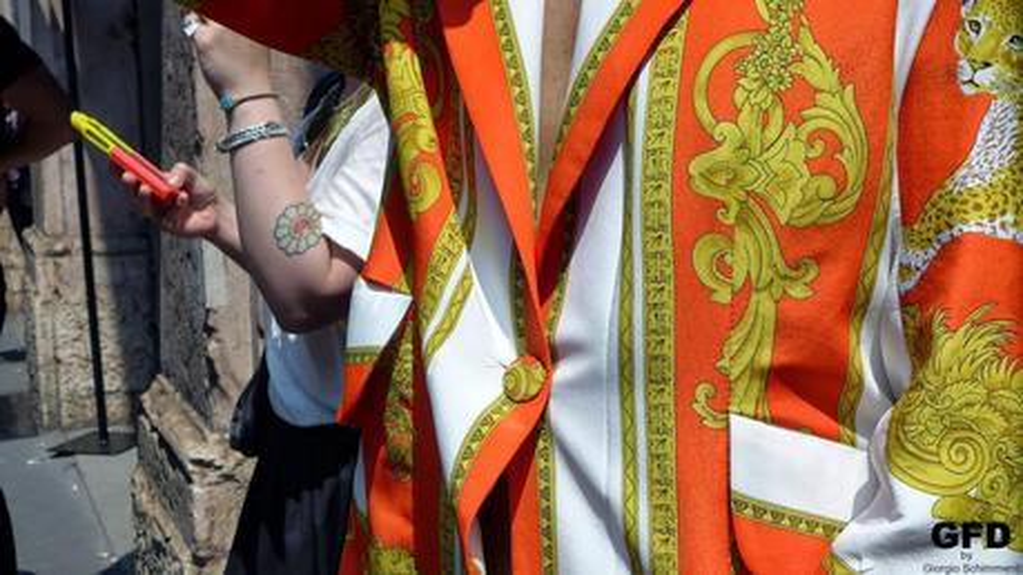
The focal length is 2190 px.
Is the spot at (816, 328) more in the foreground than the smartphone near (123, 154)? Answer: Yes.
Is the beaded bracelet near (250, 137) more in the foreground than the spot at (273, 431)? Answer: Yes.
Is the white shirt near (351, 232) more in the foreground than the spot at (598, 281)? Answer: No.
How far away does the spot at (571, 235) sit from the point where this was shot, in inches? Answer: Approx. 70.1 inches.
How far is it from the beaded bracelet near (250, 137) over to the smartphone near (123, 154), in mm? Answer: Approx. 180 millimetres.
